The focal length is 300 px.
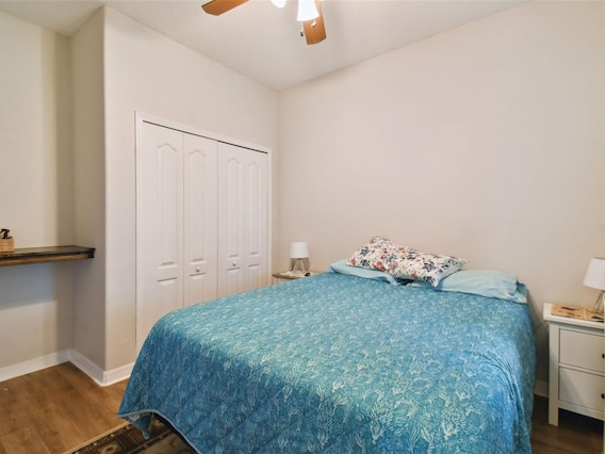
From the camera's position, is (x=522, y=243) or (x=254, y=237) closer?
(x=522, y=243)

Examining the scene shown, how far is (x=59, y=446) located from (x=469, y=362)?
2064 millimetres

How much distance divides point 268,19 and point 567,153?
2348mm

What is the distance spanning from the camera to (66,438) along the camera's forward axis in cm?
163

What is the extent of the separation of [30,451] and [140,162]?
73.9 inches

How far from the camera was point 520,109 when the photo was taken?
2.23 meters

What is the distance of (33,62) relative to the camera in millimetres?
2329

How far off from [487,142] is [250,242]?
2.37 m

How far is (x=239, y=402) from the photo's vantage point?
110 centimetres

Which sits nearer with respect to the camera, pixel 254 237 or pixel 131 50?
pixel 131 50

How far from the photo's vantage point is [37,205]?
2.36m

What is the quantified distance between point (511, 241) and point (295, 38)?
7.82 feet

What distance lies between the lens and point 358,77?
119 inches

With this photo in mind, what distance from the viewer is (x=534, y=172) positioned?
7.17ft

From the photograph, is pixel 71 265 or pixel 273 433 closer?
pixel 273 433

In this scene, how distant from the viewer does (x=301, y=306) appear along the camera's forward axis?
68.9 inches

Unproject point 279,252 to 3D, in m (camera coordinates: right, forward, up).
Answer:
(-0.29, 3.73, -0.31)

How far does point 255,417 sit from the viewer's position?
3.43ft

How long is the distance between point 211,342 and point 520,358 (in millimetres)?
1337

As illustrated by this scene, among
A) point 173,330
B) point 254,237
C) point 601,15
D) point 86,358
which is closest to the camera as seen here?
point 173,330

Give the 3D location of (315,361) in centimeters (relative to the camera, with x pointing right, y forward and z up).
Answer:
(5, 108, -48)

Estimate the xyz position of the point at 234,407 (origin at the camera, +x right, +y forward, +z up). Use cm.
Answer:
(-25, 111, -66)

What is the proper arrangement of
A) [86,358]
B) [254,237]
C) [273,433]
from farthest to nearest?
[254,237] → [86,358] → [273,433]
